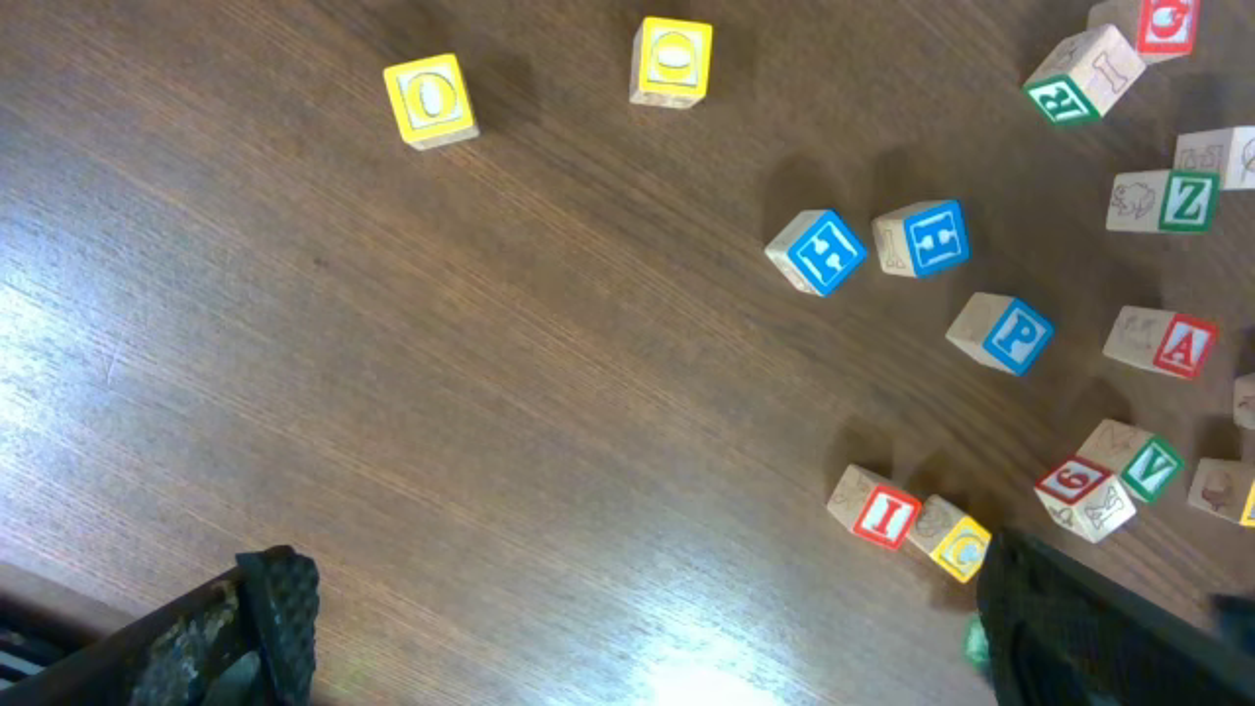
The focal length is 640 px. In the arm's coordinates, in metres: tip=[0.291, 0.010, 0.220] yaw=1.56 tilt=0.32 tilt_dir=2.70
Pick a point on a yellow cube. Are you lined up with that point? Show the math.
Yellow cube: at (428, 97)
Going straight down, the gripper lands at: (563, 344)
Offset right in the image ≈ -0.056 m
Offset up in the image ≈ 0.109 m
Image right, in the arm's axes = (cos(yaw), sin(yaw)) = (cos(1.56), sin(1.56)) = (0.011, 1.000)
Image up, in the arm's axes = (-sin(yaw), cos(yaw)) = (-1.000, 0.011)
Move = offset right * image right + offset up * image up = -0.056 * (0.011, 1.000) + 0.109 * (-1.000, 0.011) = (-0.110, -0.055) m
Goal = tip + move = (0.291, 0.010) + (-0.110, -0.055) = (0.181, -0.045) m
Length of the move = sqrt((-0.110)^2 + (-0.055)^2) = 0.123 m
Lined up (within 0.02 m)? 0.123 >= 0.02, so no
